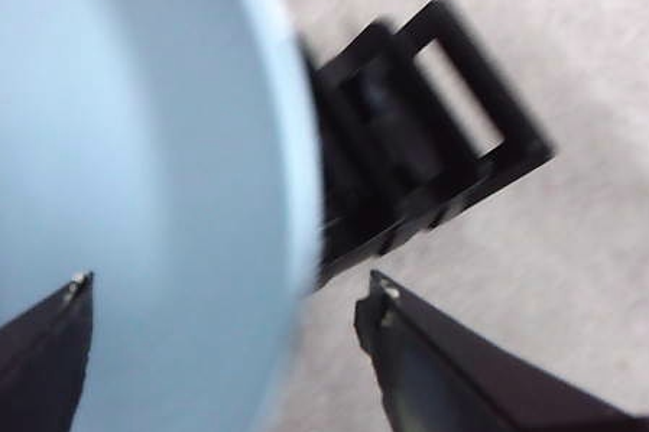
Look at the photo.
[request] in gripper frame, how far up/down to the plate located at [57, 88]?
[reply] 2.3 centimetres up.
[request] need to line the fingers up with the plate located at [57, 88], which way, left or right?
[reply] Left.
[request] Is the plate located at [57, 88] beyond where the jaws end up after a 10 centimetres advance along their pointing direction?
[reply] No.
